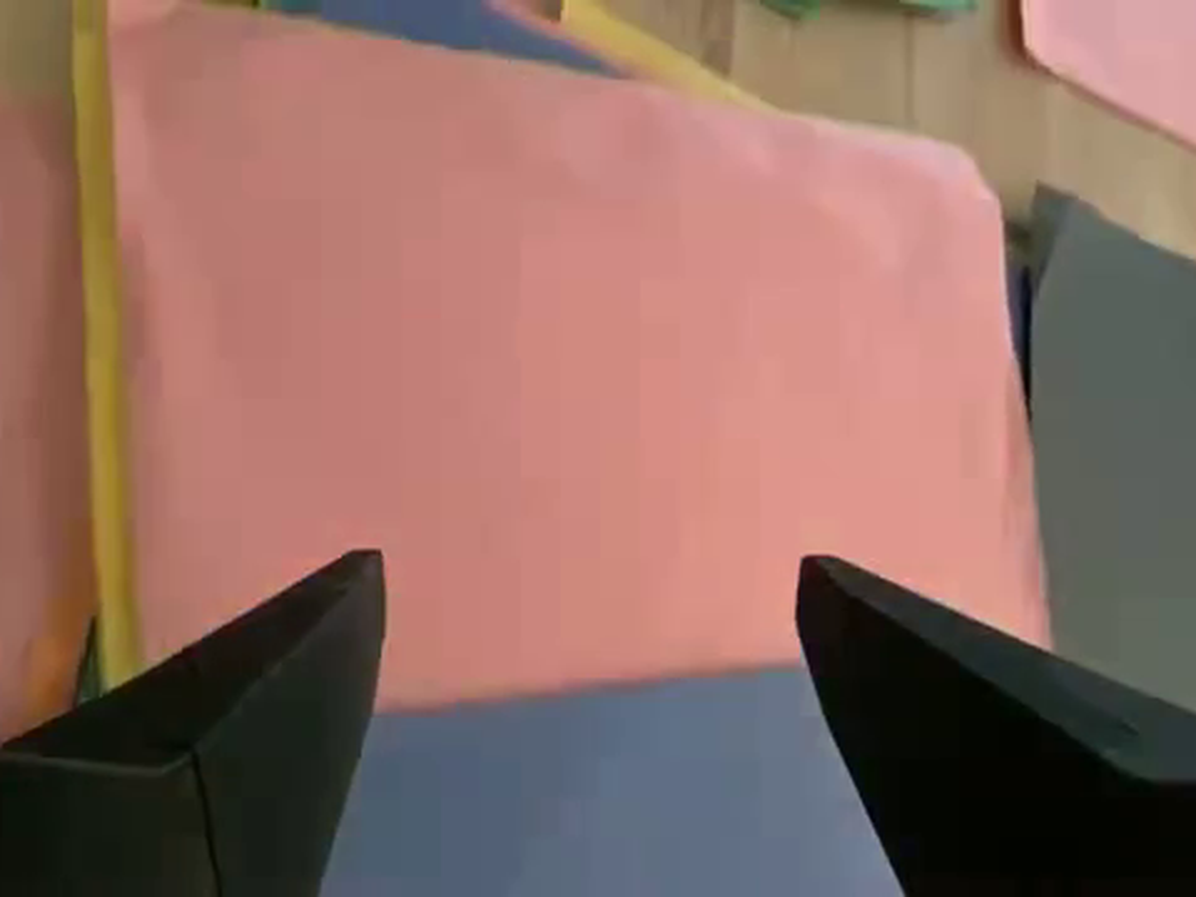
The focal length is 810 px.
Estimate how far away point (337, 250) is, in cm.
20.6
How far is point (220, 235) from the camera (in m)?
0.194
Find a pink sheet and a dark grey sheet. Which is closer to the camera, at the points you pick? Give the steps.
Pink sheet: pixel (566, 325), depth ≈ 23.4 cm
Dark grey sheet: pixel (1172, 345), depth ≈ 37.3 cm
Comparison: 23.4 < 37.3
Closer to the camera: pink sheet
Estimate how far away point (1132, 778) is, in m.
0.055
